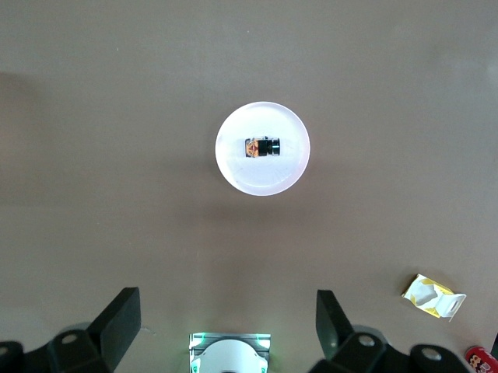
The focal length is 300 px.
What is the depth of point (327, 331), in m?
0.126
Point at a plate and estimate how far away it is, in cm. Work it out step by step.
Position in the image: (267, 175)
Opposite edges: (215, 148), (309, 148)
Size in pixels = 309 - 215 = 94 px
Actual size ≈ 18.5 cm
Depth = focal length · actual size / size in pixels = 300 · 18.5 / 94 = 59.0 cm
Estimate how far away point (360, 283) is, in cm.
69.7
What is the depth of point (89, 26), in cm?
53.7
